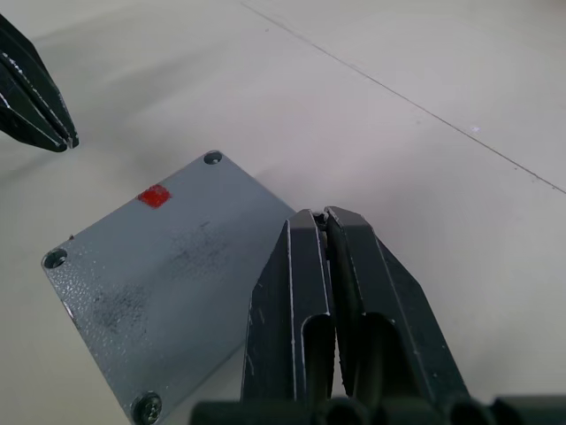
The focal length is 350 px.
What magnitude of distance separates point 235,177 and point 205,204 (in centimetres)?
1.7

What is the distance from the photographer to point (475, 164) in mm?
215

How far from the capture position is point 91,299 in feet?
0.352

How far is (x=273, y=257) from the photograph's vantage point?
81mm

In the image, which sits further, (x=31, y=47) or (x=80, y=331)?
(x=31, y=47)

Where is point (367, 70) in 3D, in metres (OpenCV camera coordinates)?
(0.071, -0.117, 0.289)

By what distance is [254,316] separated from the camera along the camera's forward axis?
0.215ft

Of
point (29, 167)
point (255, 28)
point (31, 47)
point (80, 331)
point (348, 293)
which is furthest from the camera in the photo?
point (255, 28)

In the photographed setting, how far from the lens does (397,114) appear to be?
0.820 feet

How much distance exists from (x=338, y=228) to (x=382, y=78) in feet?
0.775

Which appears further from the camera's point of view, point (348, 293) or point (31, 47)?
point (31, 47)

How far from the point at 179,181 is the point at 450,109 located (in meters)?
0.209

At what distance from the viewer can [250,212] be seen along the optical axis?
5.01 inches

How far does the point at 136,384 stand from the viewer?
92 mm

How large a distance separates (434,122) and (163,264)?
0.210 metres

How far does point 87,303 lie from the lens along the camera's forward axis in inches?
4.20

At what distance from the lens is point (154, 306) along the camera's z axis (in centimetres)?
10.5

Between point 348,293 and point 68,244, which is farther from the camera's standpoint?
point 68,244

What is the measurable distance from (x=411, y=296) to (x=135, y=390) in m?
0.075

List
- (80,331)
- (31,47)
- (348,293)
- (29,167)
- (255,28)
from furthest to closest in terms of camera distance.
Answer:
(255,28) → (29,167) → (31,47) → (80,331) → (348,293)

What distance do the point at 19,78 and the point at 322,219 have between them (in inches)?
4.84

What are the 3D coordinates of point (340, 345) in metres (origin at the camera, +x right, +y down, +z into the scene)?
(0.012, 0.028, 0.070)

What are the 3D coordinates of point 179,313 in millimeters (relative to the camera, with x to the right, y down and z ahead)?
(-31, 31, 104)
